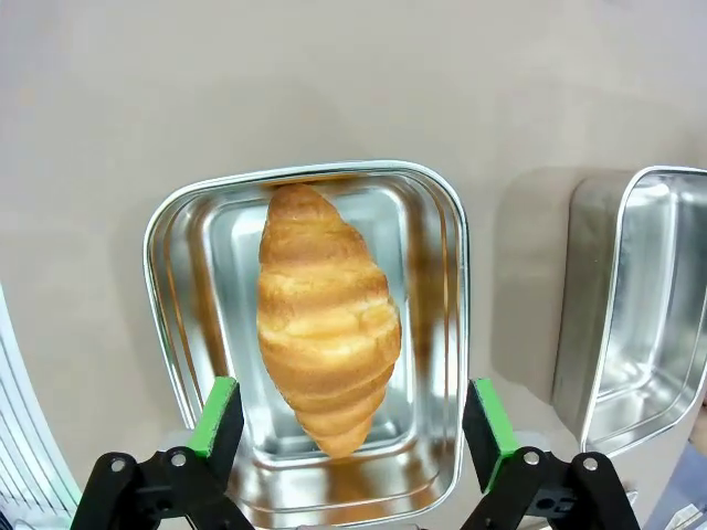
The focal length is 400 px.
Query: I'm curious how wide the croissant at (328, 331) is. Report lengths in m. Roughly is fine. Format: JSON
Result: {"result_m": 0.06}
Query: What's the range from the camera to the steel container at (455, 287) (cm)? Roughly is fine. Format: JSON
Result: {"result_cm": 17}
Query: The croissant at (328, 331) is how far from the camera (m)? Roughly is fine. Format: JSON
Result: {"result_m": 0.17}
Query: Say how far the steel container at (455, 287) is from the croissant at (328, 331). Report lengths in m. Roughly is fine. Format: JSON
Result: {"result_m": 0.06}
